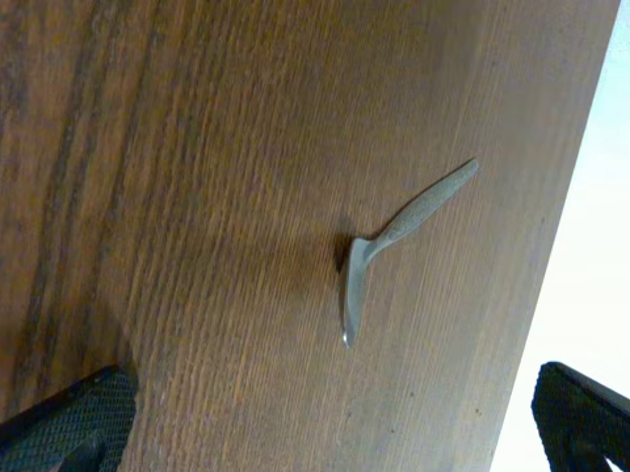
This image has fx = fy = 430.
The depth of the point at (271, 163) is 4.6 inches.
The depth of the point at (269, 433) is 5.7 inches.
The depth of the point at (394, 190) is 6.5 inches.
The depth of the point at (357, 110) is 5.4 inches.
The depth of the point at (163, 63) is 3.5 inches.
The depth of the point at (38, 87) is 3.0 inches.
